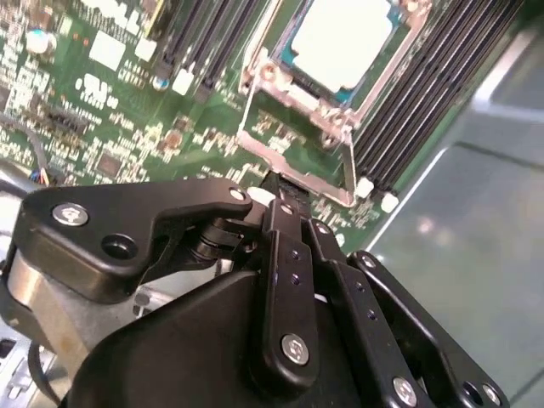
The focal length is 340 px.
Query: If I'm looking through this camera, how far away is the surface at (x=216, y=296), in centimetres? Roughly is fine.
Result: about 8 centimeters
Query: Work out how far the surface at (x=216, y=296) is from the surface at (x=70, y=66). (Unit: centimetres) Roughly is fine.
Result: about 15 centimeters
Query: how much behind the surface at (x=372, y=314) is the surface at (x=70, y=66)
(Unit: centimetres) Roughly is fine.
Result: about 7 centimeters
Query: Camera distance of the surface at (x=266, y=93), in centimetres? Roughly is fine.
Result: about 18 centimeters
